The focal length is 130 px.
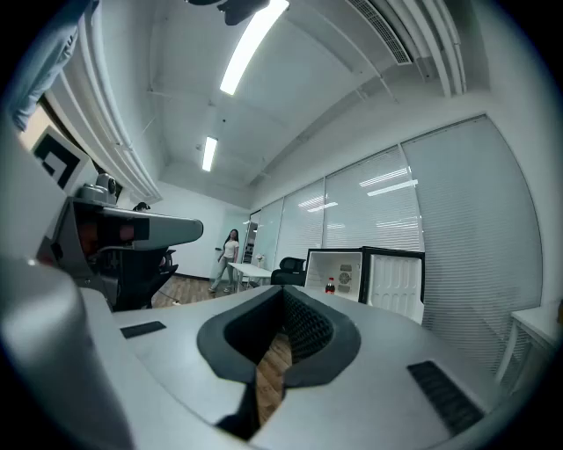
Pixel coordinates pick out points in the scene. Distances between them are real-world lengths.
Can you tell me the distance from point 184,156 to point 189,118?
149.8 centimetres

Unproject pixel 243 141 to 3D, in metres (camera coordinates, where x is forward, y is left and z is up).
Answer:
(2.555, 0.868, 1.709)

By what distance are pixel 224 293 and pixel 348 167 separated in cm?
345.2

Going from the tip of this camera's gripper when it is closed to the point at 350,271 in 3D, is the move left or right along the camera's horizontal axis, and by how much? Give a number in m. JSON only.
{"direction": "right", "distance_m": 0.469}

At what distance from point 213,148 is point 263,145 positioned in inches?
41.00

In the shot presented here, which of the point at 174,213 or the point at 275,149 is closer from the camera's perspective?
the point at 275,149

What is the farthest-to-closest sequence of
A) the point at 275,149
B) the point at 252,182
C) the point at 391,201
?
1. the point at 252,182
2. the point at 275,149
3. the point at 391,201

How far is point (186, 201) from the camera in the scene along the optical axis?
3.277m

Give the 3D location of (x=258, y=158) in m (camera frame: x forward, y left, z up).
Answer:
(3.039, 0.617, 1.527)

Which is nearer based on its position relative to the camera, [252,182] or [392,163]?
[392,163]

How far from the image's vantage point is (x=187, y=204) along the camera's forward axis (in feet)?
10.778

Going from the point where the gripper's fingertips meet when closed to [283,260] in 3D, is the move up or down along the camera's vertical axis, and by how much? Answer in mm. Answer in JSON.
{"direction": "down", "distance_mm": 384}

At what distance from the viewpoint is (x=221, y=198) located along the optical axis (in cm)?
381.7

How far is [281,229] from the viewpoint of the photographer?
252.2 cm

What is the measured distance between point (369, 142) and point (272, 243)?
7.663ft

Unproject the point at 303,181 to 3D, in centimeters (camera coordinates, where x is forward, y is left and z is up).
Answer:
(226.8, -34.5, 69.7)

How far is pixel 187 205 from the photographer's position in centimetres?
328.4

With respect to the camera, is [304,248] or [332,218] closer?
[332,218]

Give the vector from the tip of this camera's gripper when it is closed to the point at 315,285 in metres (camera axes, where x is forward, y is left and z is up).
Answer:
(0.777, -0.236, -0.409)

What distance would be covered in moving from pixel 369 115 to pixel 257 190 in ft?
11.524

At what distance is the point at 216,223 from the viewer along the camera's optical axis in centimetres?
366.7

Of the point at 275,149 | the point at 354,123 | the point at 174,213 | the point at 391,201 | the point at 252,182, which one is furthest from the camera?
the point at 252,182

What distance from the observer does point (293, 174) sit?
2.583m

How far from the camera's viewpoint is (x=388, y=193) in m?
1.074

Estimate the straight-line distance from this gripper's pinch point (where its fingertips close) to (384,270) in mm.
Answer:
714

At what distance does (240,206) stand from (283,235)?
7.650ft

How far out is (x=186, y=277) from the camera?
3.021 m
